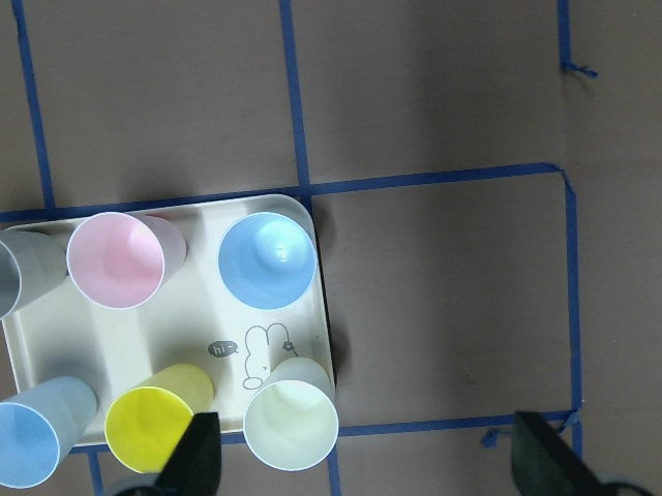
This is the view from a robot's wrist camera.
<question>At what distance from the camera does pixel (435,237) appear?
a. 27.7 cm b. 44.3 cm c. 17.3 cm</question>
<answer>b</answer>
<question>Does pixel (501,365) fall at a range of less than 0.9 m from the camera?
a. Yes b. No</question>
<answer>a</answer>
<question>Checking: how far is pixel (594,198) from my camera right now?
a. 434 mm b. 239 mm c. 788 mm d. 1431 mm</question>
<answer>a</answer>
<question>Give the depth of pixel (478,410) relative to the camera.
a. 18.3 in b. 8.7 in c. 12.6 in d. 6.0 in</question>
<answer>a</answer>
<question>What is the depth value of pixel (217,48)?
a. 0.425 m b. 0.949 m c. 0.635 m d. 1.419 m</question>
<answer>a</answer>
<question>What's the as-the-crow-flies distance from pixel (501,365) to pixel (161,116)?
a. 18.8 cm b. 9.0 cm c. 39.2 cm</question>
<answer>c</answer>
